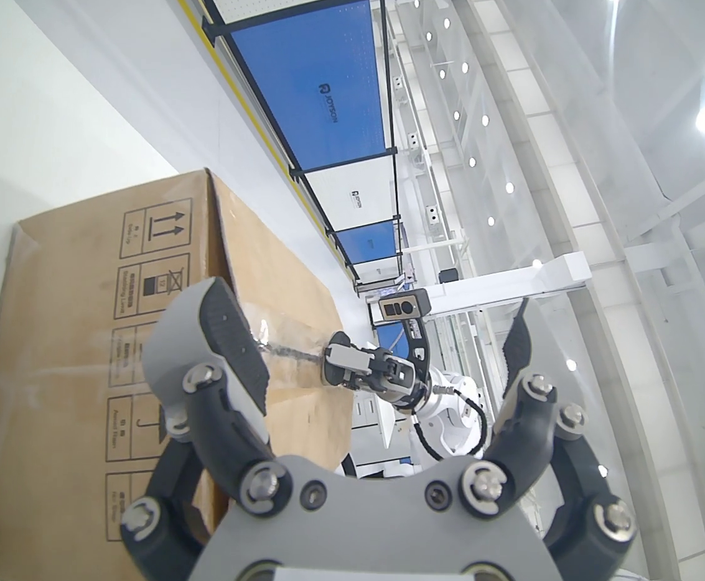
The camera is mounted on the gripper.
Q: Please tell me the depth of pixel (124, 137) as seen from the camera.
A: Approximately 0.34 m.
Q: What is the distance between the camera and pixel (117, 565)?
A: Close to 0.14 m.
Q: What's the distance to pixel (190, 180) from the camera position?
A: Roughly 0.20 m from the viewpoint.
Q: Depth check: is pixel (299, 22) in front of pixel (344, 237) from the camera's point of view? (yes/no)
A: Yes
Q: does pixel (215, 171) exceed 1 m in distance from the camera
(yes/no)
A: Yes
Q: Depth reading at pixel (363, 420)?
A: Close to 3.14 m.
